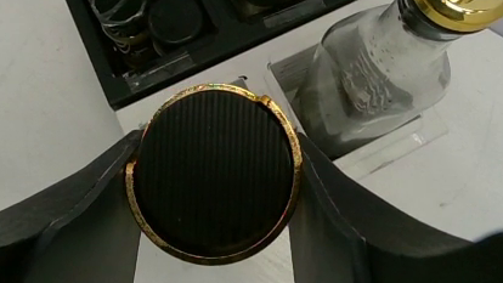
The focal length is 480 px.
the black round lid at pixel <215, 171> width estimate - 4.2 cm
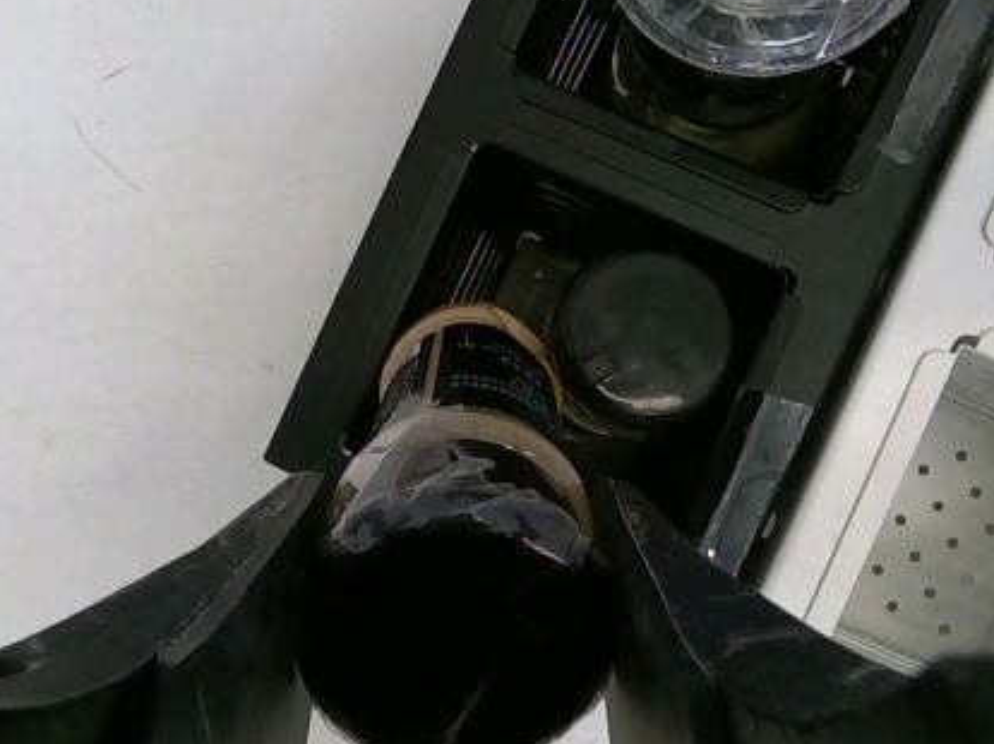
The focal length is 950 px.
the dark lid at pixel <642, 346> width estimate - 3.7 cm
